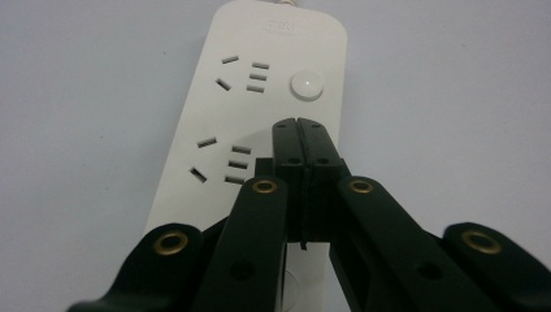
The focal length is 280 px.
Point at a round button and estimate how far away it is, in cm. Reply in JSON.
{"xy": [307, 82], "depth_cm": 12.8}
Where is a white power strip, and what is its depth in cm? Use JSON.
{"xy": [268, 78], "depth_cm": 12.9}
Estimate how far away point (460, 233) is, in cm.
6.2
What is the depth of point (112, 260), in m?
0.13
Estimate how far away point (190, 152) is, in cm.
11.5
